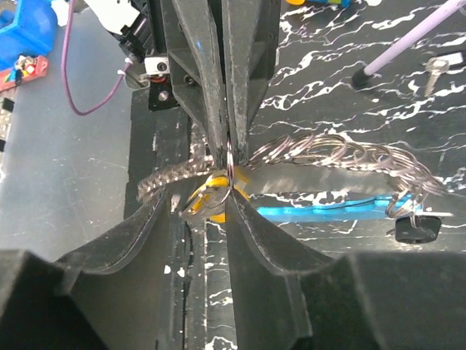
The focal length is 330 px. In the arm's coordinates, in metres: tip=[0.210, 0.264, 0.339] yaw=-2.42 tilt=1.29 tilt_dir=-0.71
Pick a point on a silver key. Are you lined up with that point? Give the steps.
Silver key: at (437, 66)
Going straight down, the gripper lands at: (302, 256)
Offset right in the picture ≈ 0.200 m
Offset up in the picture ≈ 0.229 m
Picture right, in the arm's axes = (cos(yaw), sin(yaw)) = (cos(-2.42), sin(-2.42)) = (-0.751, -0.661)
Picture up, in the arm's axes = (-sin(yaw), cos(yaw)) = (0.661, -0.751)
Move = offset right * picture right + offset up * picture up = 0.200 * (-0.751, -0.661) + 0.229 * (0.661, -0.751) = (0.001, -0.304) m
New position = tip + move = (0.210, 0.264) + (0.001, -0.304) = (0.211, -0.040) m
Distance to move = sqrt(0.001^2 + (-0.304)^2) = 0.304 m
Lined up (within 0.02 m)? 0.304 >= 0.02, so no
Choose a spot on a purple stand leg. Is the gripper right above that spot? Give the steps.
Purple stand leg: at (444, 9)
Going straight down, the gripper lands at: (302, 256)
Offset right in the picture ≈ 0.182 m
Offset up in the picture ≈ 0.218 m
Picture right, in the arm's axes = (cos(yaw), sin(yaw)) = (cos(-2.42), sin(-2.42)) = (-0.751, -0.661)
Picture up, in the arm's axes = (-sin(yaw), cos(yaw)) = (0.661, -0.751)
Move = offset right * picture right + offset up * picture up = 0.182 * (-0.751, -0.661) + 0.218 * (0.661, -0.751) = (0.007, -0.284) m
New position = tip + move = (0.210, 0.264) + (0.007, -0.284) = (0.217, -0.020) m
Distance to move = sqrt(0.007^2 + (-0.284)^2) = 0.284 m
Lined up (within 0.02 m)? 0.284 >= 0.02, so no
